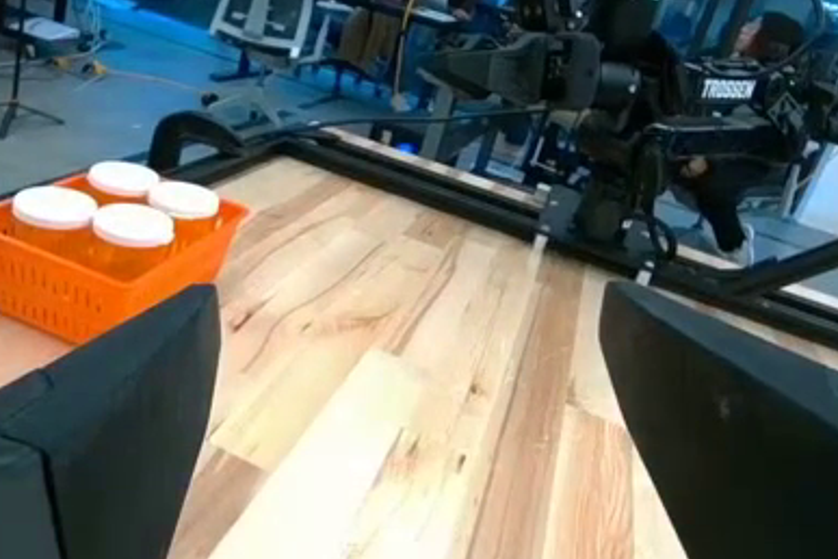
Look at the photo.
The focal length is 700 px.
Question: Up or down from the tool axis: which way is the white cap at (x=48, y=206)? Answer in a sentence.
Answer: In the tool frame, the vertical direction toward the white cap at (x=48, y=206) is down.

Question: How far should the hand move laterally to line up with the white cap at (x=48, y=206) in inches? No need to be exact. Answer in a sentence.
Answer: Compared with the fingertips, the white cap at (x=48, y=206) sits off to the side by 7 inches to the left.

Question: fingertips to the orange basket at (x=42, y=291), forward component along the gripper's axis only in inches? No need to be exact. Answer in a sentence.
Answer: Counting only the direction the gripper points, the orange basket at (x=42, y=291) is ahead of the jaw tips by 10 inches.

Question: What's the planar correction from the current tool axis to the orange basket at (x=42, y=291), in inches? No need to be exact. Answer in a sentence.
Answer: To line the gripper up with the orange basket at (x=42, y=291) in its own frame, it should move 7 inches to the left and 5 inches down.

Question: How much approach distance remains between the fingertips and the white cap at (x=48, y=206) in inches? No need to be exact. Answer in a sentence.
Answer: Along the gripper's pointing direction, the white cap at (x=48, y=206) lies ahead of the fingertips by 11 inches.

